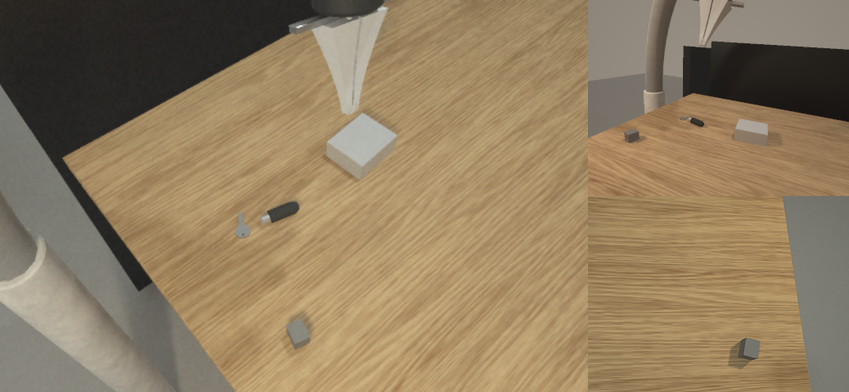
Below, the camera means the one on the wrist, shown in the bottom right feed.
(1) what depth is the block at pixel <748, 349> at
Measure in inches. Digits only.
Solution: 15.4
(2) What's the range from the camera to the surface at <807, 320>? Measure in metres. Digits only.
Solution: 1.465
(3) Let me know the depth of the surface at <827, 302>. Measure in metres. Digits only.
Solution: 1.534
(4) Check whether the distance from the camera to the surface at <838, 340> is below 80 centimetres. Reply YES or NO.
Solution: NO
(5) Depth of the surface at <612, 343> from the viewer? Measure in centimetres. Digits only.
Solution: 36.2
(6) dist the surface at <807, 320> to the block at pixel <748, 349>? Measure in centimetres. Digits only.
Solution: 114.2
